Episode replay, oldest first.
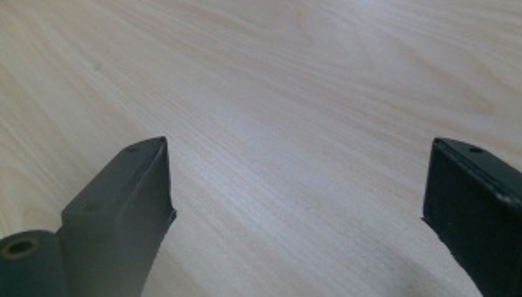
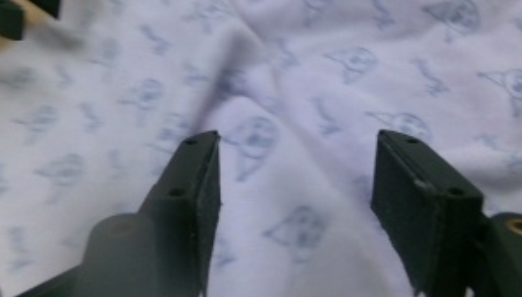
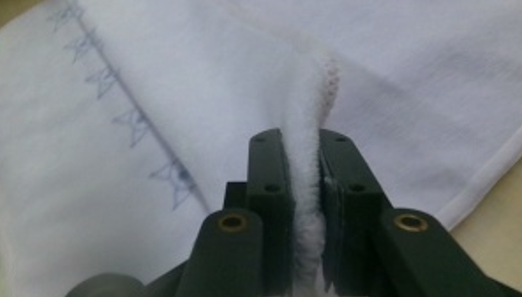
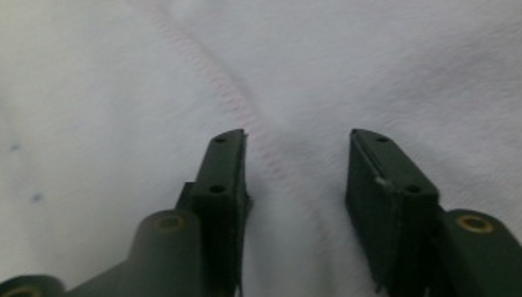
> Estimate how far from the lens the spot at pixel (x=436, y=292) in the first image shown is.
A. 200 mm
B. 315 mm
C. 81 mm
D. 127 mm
D
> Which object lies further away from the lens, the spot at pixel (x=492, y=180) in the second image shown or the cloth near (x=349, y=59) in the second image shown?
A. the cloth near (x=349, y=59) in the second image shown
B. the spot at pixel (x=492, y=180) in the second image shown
A
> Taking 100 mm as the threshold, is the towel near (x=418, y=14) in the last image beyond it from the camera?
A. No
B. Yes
B
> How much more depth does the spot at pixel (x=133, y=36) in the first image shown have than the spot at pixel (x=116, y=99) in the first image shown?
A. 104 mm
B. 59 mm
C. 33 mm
C
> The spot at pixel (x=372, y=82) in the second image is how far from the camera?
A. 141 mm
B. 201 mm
B
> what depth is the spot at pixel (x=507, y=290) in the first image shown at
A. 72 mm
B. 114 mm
A
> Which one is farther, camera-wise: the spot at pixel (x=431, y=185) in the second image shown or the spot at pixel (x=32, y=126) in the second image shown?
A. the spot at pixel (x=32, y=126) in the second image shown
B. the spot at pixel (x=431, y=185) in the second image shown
A
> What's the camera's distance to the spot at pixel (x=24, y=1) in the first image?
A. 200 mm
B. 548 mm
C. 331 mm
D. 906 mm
C
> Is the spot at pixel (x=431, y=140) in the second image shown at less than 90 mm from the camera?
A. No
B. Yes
A
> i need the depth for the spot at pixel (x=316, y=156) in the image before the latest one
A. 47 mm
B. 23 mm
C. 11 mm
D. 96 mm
D
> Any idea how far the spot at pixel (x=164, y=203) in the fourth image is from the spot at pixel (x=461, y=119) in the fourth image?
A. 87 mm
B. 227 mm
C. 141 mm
A
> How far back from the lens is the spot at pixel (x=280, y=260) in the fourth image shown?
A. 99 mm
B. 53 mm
A
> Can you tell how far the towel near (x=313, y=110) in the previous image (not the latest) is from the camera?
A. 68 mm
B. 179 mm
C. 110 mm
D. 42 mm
C
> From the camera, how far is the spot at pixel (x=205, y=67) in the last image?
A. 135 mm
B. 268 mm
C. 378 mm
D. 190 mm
A
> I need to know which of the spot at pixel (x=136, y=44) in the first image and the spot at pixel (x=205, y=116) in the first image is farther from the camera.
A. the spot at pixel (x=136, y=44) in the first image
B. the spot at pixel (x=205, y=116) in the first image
A
